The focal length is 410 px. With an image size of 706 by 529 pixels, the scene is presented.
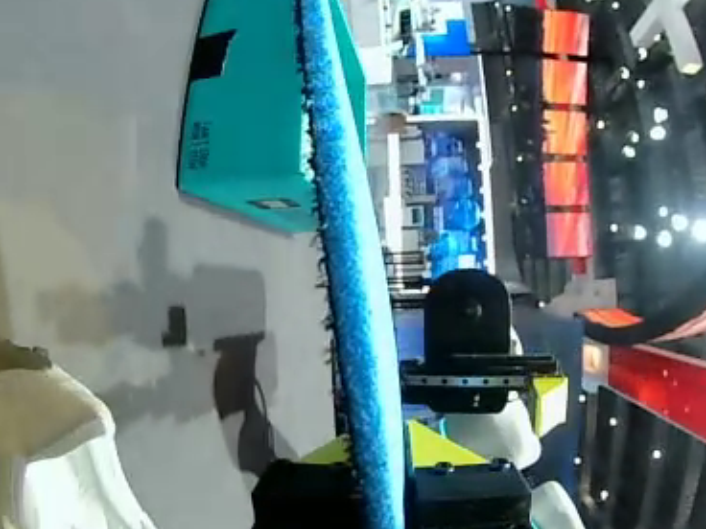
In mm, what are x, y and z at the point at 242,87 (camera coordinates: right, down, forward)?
(-117, -180, 378)

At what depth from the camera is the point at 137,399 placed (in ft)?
1.01

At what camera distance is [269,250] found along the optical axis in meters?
0.64

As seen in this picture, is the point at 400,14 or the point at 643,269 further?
the point at 400,14

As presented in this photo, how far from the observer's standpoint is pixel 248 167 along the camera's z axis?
372 mm

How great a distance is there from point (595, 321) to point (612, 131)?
3220mm

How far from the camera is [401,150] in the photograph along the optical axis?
6.46m

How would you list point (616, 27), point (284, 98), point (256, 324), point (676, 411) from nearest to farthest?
point (284, 98) → point (256, 324) → point (676, 411) → point (616, 27)

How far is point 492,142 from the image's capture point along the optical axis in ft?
20.16

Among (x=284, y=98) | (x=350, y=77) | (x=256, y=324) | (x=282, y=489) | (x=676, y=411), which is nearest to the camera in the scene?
(x=282, y=489)

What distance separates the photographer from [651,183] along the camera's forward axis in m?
4.76

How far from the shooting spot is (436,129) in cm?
635.2

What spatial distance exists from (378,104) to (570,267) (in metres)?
4.15

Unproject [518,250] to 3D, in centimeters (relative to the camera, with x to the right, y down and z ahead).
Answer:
(266.5, -24.6, 617.5)

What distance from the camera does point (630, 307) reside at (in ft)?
17.55

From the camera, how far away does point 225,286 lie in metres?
0.49

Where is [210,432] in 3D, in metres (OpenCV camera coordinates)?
(-0.168, 0.187, 0.416)

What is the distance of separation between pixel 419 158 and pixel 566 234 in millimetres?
2748

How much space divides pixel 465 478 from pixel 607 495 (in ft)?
26.70

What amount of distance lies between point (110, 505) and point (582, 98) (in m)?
7.35

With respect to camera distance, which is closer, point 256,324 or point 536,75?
point 256,324

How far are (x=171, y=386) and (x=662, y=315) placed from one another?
606.3 centimetres

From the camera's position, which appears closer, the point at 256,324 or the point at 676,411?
the point at 256,324
